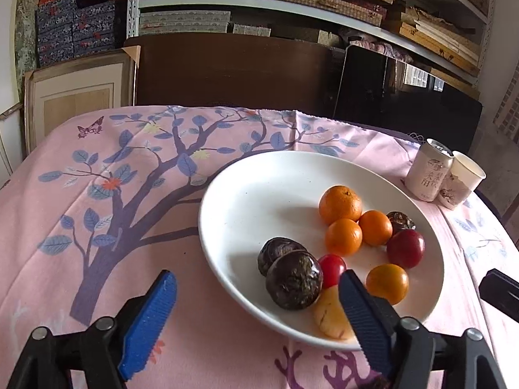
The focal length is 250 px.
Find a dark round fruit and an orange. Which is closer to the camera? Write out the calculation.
Dark round fruit: pixel (295, 278), depth ≈ 16.4 cm
Orange: pixel (339, 203), depth ≈ 23.8 cm
Depths: 16.4 < 23.8
Answer: dark round fruit
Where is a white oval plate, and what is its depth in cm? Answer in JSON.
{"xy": [265, 196], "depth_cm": 28.1}
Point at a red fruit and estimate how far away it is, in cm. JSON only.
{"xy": [405, 249], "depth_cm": 20.0}
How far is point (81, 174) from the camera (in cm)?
27.6
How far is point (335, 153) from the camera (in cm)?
39.6
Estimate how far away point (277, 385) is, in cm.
14.1
